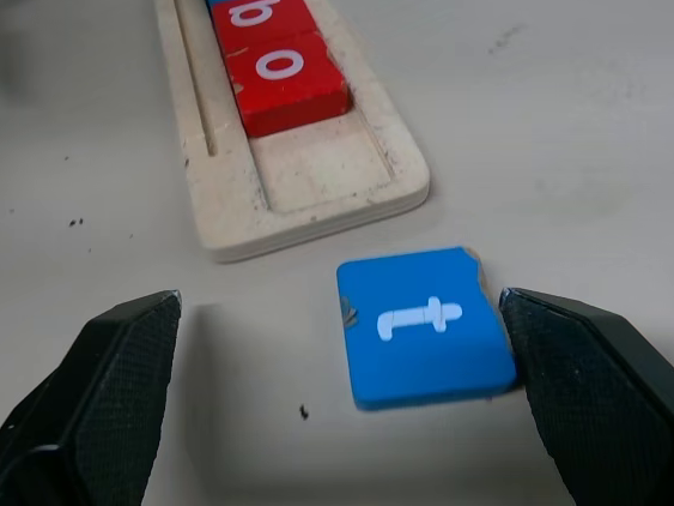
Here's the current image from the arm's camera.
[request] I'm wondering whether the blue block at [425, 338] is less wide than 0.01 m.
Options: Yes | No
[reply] No
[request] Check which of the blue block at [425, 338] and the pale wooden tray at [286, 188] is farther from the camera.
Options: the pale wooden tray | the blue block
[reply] the pale wooden tray
